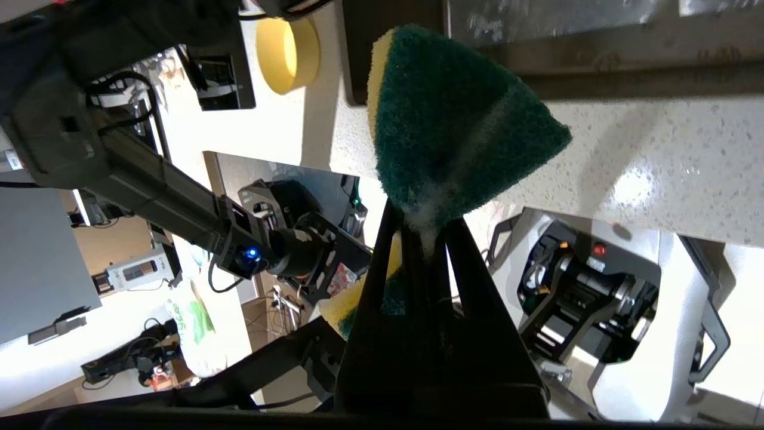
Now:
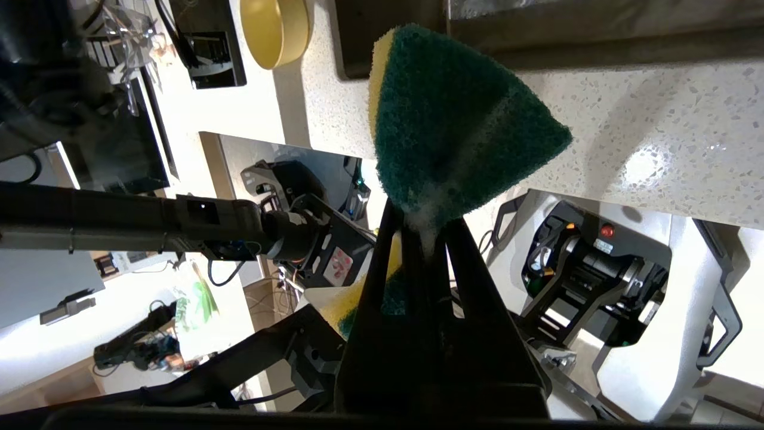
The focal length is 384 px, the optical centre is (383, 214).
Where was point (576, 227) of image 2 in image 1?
[570, 246]
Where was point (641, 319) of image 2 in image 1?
[634, 336]
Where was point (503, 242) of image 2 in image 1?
[498, 261]
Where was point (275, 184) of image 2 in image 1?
[273, 203]
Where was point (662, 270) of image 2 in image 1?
[652, 287]
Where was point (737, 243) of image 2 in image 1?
[723, 261]
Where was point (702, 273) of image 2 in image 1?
[690, 290]
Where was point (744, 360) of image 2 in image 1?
[736, 376]
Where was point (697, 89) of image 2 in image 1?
[673, 121]
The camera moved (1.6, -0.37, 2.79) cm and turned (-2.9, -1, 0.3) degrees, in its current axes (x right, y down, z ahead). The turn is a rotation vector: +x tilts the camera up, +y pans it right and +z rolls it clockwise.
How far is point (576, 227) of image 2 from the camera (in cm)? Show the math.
Match in image 1: (570, 246)
Lens distortion: small
Without the rotation = (570, 246) rotated by (2.9, 1, -0.3) degrees = (578, 226)
Parallax in x = 578 - 576 = 2 px, too small to triangulate
Depth ≈ 99.4 cm
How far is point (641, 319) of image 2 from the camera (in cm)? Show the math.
Match in image 1: (634, 336)
Lens distortion: small
Without the rotation = (634, 336) rotated by (2.9, 1, -0.3) degrees = (640, 315)
Parallax in y = 315 - 319 = -4 px, too small to triangulate
Depth ≈ 95.1 cm
